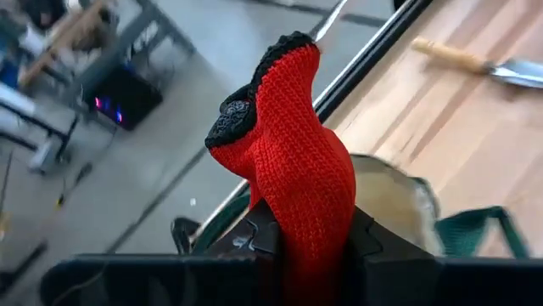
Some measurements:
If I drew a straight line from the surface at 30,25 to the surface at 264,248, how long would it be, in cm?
~309.1 centimeters

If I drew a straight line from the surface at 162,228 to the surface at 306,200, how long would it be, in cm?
~191.1 centimeters

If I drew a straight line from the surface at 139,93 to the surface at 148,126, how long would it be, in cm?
~29.6 centimeters

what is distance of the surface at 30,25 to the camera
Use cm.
~220.2 centimeters

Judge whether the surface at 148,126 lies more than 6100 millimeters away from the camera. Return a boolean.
false

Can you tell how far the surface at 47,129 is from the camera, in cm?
~279.9 centimeters

